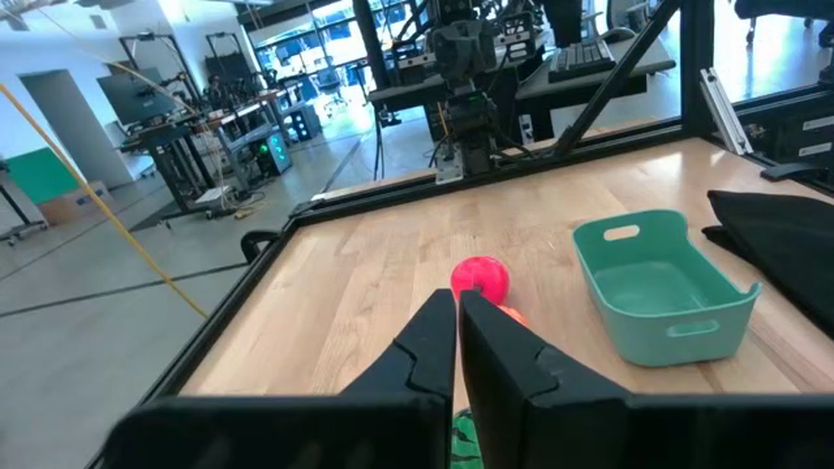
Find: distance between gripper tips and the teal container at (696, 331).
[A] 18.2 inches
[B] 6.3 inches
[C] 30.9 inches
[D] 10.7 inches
[D]
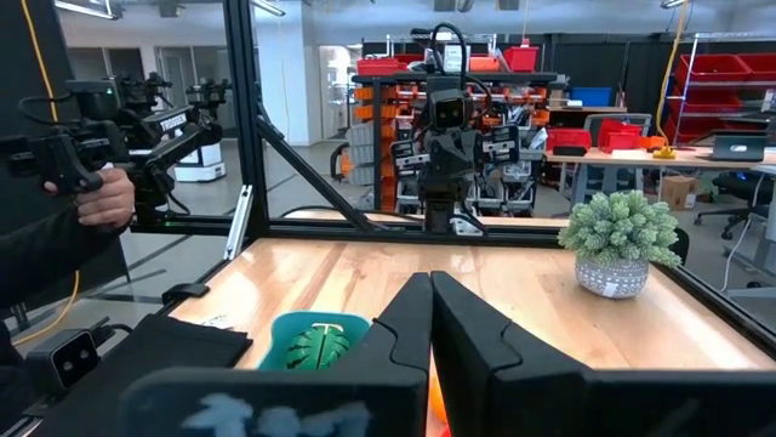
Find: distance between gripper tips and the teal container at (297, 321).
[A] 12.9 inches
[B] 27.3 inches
[A]
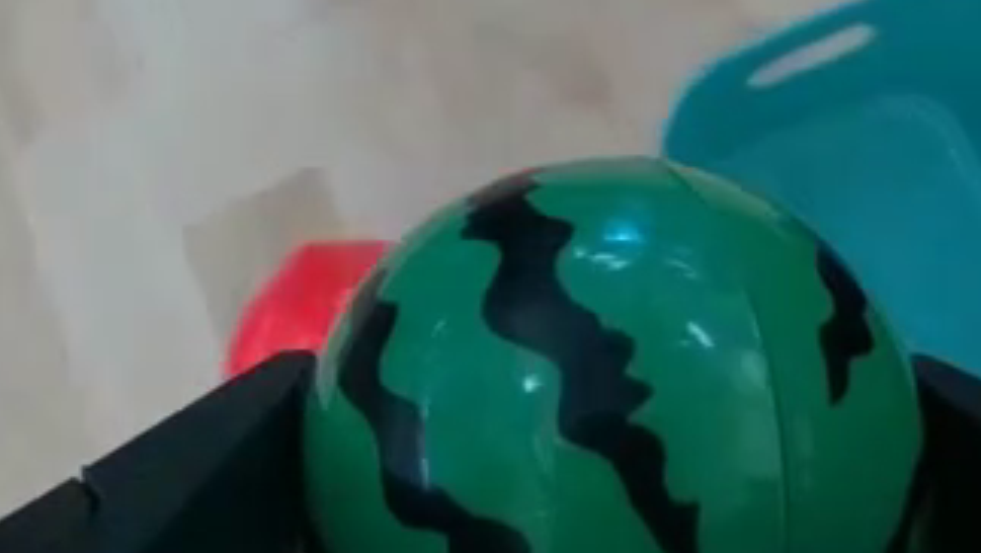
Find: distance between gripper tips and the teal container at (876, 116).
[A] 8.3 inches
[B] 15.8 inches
[A]
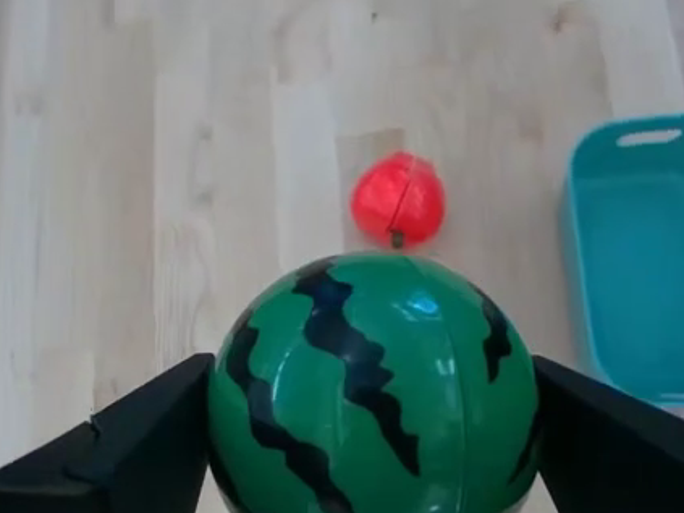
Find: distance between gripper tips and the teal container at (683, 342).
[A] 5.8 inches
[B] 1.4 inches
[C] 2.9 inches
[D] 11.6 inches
[D]
